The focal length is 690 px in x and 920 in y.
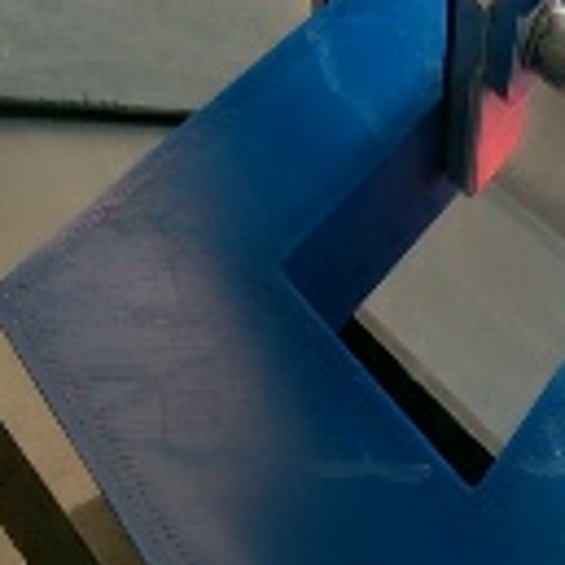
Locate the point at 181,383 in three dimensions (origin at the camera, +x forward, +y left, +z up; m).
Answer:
(0.101, 0.014, -0.011)

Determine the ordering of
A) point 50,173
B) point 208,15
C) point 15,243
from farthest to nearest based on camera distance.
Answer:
point 208,15
point 50,173
point 15,243

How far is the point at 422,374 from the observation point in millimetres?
154

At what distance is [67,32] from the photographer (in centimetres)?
29.5

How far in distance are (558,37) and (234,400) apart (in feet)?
0.232

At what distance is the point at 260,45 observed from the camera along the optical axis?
399mm

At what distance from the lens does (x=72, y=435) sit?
10.0cm

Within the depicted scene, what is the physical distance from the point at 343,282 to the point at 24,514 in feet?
0.191

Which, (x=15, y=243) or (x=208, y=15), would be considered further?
(x=208, y=15)

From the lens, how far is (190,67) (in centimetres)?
35.0

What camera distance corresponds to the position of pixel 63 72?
0.291m

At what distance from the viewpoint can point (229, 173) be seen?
119mm

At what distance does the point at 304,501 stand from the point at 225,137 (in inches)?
2.07

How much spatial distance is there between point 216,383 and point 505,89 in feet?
0.203

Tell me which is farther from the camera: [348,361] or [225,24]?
[225,24]

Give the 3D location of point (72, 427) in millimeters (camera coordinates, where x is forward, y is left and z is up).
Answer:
(101, 29, -15)

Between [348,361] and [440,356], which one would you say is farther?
[440,356]

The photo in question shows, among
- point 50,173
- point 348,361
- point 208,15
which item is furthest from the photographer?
point 208,15

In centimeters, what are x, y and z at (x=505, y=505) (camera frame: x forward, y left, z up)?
(8.8, -2.9, -2.2)

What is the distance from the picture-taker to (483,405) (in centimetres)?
27.4

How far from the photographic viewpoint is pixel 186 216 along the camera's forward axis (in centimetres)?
11.5

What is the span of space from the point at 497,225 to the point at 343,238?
386 mm

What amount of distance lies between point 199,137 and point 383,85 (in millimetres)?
34
